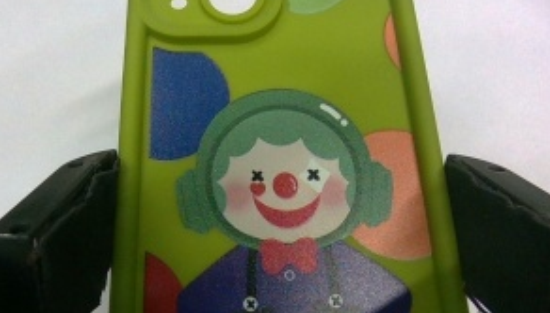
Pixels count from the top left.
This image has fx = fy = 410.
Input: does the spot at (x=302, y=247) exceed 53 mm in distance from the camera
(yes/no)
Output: Yes.
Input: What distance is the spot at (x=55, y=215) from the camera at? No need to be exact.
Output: The camera is 64 mm from the spot at (x=55, y=215).
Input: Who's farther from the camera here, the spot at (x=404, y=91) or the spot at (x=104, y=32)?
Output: It's the spot at (x=104, y=32).
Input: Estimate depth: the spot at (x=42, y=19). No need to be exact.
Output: I'd say 220 mm.
